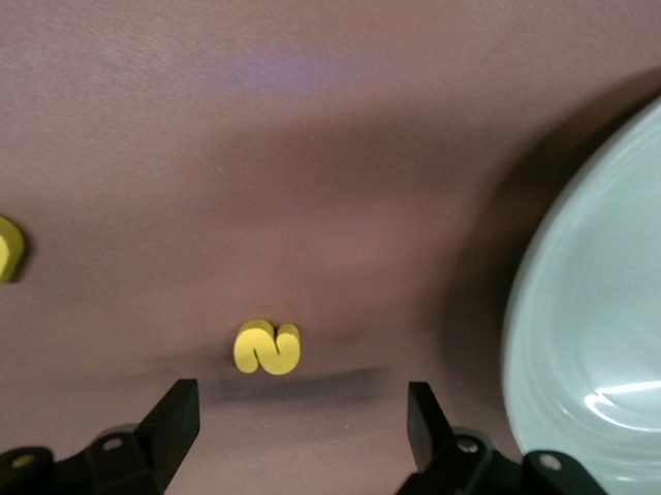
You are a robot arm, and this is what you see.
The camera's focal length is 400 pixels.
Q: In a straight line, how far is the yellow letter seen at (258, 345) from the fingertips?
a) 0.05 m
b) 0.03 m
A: b
